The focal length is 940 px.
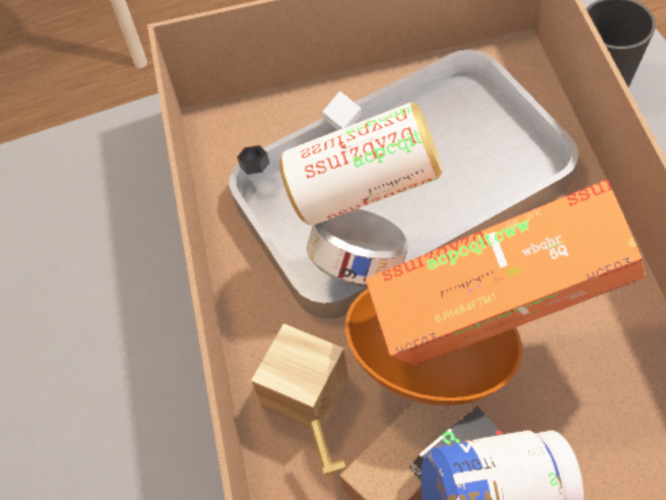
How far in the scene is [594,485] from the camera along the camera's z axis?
2.455 feet

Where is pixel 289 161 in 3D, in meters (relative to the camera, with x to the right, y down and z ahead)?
(-0.035, -0.072, 0.766)

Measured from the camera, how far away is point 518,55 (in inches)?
39.41

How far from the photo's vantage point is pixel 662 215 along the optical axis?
0.79 meters

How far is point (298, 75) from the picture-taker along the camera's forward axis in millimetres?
1001

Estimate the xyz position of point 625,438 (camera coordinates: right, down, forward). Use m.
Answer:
(0.239, 0.153, 0.767)

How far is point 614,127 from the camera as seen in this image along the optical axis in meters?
0.85

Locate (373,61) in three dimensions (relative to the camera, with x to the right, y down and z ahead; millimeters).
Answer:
(44, -201, 1009)

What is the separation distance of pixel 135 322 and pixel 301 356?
18.6cm

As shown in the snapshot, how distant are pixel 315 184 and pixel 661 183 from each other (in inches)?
11.35

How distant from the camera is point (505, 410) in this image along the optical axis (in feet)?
2.59

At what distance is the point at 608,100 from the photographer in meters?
0.85

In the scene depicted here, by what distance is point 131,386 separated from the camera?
836 mm

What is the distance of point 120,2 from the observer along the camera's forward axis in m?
1.89
